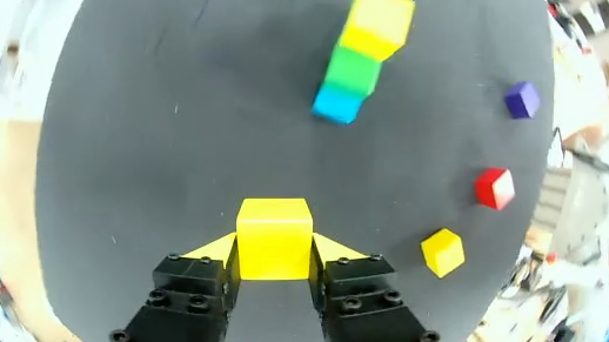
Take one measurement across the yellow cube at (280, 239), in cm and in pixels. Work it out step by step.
Actual size ≈ 3.2 cm
Endpoints: (236, 239), (312, 239)
Apparent size = 312 - 236 = 76 px
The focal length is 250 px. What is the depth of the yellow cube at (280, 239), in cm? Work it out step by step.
Depth = focal length · actual size / apparent size = 250 · 3.2 / 76 = 10.5 cm
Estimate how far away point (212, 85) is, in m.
0.210
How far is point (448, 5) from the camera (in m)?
0.185
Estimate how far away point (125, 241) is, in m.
0.221
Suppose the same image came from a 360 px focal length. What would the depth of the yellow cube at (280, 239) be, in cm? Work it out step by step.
Depth = focal length · actual size / apparent size = 360 · 3.2 / 76 = 15.2 cm
